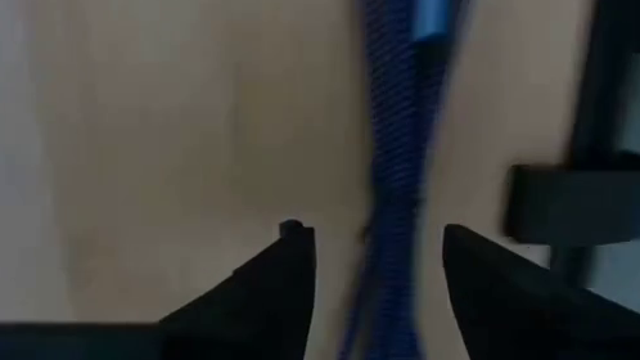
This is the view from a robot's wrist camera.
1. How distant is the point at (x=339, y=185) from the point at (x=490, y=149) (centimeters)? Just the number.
5.4
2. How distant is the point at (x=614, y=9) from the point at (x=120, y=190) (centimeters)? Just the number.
16.9
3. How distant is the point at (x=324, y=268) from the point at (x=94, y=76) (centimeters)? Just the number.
9.1
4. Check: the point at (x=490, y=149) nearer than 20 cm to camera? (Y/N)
Y
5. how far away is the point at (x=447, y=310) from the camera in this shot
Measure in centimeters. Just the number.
15.7
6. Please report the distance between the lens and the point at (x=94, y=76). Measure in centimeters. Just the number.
11.7
